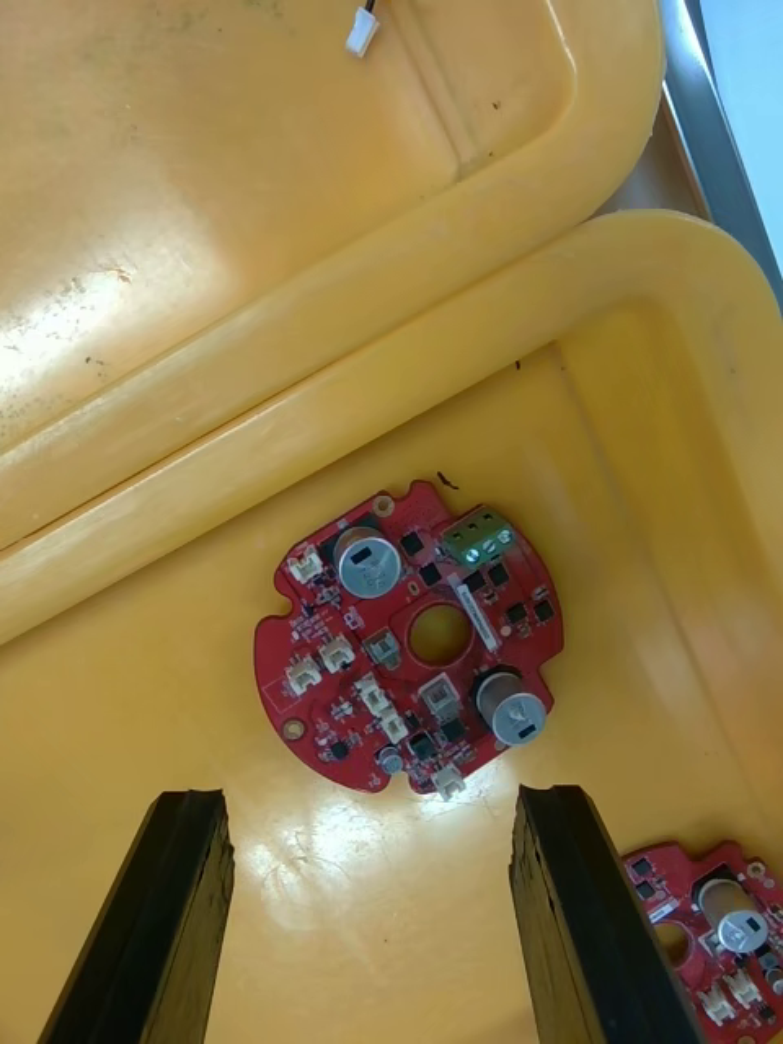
Of the two objects, the silvery round component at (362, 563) and the circuit board at (346, 679), the one that is longer in reality is the circuit board.
The horizontal direction the yellow bin at (204, 266) must move in the image to reach the silvery round component is right.
If the yellow bin at (204, 266) were picked up and set down at the circuit board at (346, 679), it would have traveled across the image to the right.
Looking at the image, the silvery round component is positioned relative to the yellow bin at (204, 266) in this vertical direction: down.
